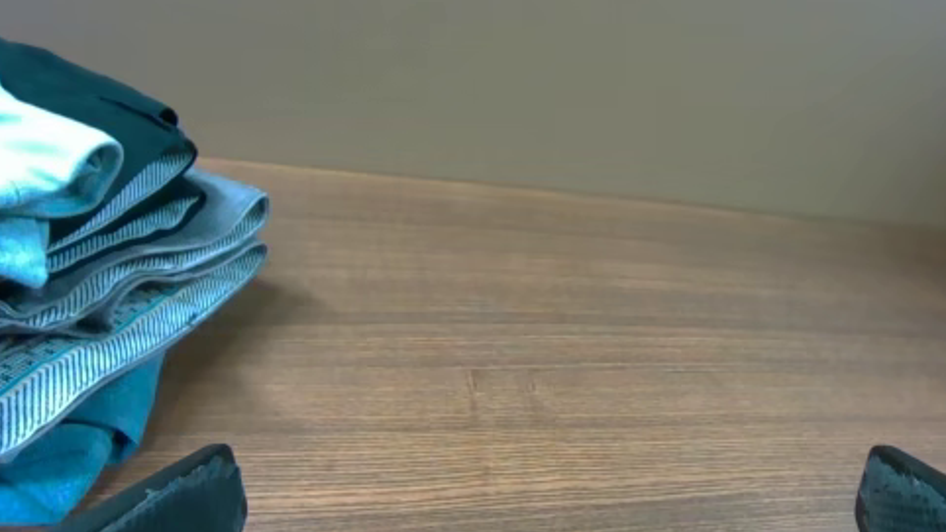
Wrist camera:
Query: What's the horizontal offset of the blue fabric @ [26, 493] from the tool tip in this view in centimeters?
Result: left: 20.1 cm
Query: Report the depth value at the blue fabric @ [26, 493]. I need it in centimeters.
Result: around 24.0 cm
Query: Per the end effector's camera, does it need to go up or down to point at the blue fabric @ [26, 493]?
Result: down
